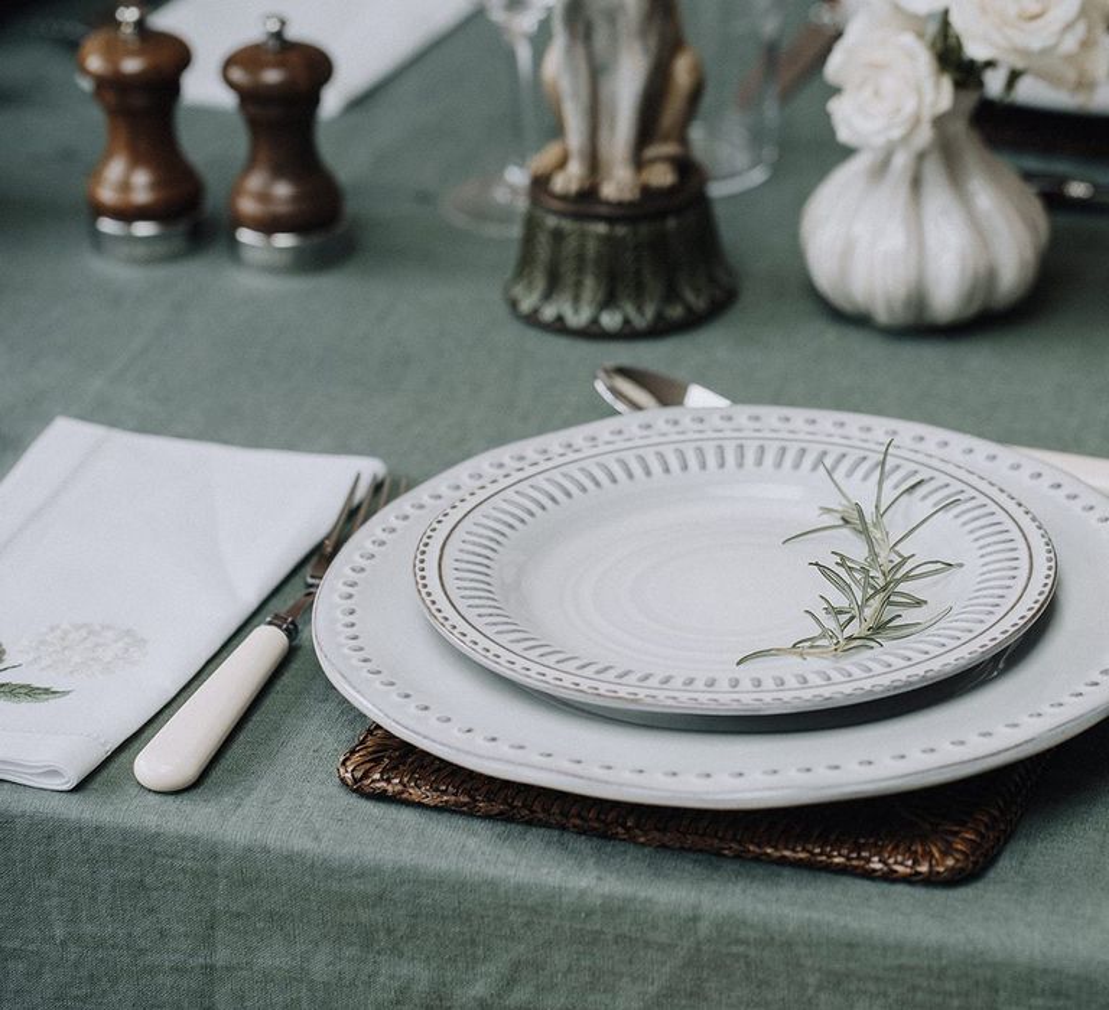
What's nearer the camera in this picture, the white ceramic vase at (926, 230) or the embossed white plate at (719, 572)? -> When the white ceramic vase at (926, 230) and the embossed white plate at (719, 572) are compared by distance to the camera, the closer is the embossed white plate.
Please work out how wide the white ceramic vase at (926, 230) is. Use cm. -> A gripper closing on the white ceramic vase at (926, 230) needs an opening of about 11.4 cm.
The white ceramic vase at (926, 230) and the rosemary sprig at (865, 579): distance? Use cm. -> The 3D distance between the white ceramic vase at (926, 230) and the rosemary sprig at (865, 579) comes to 36.7 cm.
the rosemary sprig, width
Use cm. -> The span of the rosemary sprig from edge to edge is 6.0 cm.
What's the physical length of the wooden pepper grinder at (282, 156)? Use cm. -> From one end to the other, the wooden pepper grinder at (282, 156) is roughly 13.2 cm.
